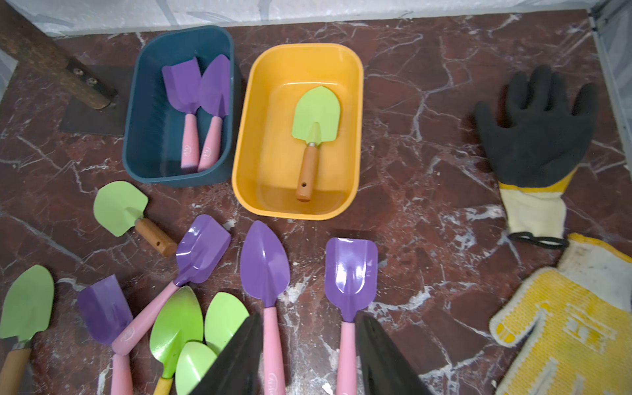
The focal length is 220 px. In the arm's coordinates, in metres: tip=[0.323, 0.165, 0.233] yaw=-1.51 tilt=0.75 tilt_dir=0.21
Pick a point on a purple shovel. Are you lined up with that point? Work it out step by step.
Purple shovel: pixel (350, 254)
Spot straight below the gripper: (330, 285)
Error right in the image: about 0.026 m
Error up in the image: about 0.037 m
Image right, in the arm's axes = (cos(yaw), sin(yaw)) = (cos(-1.51), sin(-1.51)) = (0.061, -0.998)
Image up, in the arm's axes = (-sin(yaw), cos(yaw)) = (0.998, 0.061)
Move = error right * image right + error up * image up = 0.026 * (0.061, -0.998) + 0.037 * (0.998, 0.061) = (0.039, -0.024) m
Target = tip + move = (0.323, 0.165) + (0.039, -0.024) = (0.362, 0.141) m
Distance to move = sqrt(0.039^2 + (-0.024)^2) = 0.046 m
Lined up (within 0.02 m)? 0.046 >= 0.02, so no
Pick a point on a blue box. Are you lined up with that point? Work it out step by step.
Blue box: pixel (154, 125)
Spot straight below the gripper: (330, 285)
Error right in the image: about -0.294 m
Error up in the image: about 0.235 m
Image right, in the arm's axes = (cos(yaw), sin(yaw)) = (cos(-1.51), sin(-1.51)) = (0.061, -0.998)
Image up, in the arm's axes = (-sin(yaw), cos(yaw)) = (0.998, 0.061)
Move = error right * image right + error up * image up = -0.294 * (0.061, -0.998) + 0.235 * (0.998, 0.061) = (0.217, 0.308) m
Target = tip + move = (0.323, 0.165) + (0.217, 0.308) = (0.540, 0.473) m
Distance to move = sqrt(0.217^2 + 0.308^2) = 0.377 m
Lined up (within 0.02 m)? 0.377 >= 0.02, so no
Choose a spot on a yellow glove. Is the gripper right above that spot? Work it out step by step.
Yellow glove: pixel (558, 372)
Spot straight below the gripper: (330, 285)
Error right in the image: about 0.260 m
Error up in the image: about -0.085 m
Image right, in the arm's axes = (cos(yaw), sin(yaw)) = (cos(-1.51), sin(-1.51)) = (0.061, -0.998)
Image up, in the arm's axes = (-sin(yaw), cos(yaw)) = (0.998, 0.061)
Move = error right * image right + error up * image up = 0.260 * (0.061, -0.998) + (-0.085) * (0.998, 0.061) = (-0.069, -0.265) m
Target = tip + move = (0.323, 0.165) + (-0.069, -0.265) = (0.254, -0.100) m
Distance to move = sqrt((-0.069)^2 + (-0.265)^2) = 0.274 m
Lined up (within 0.02 m)? 0.274 >= 0.02, so no
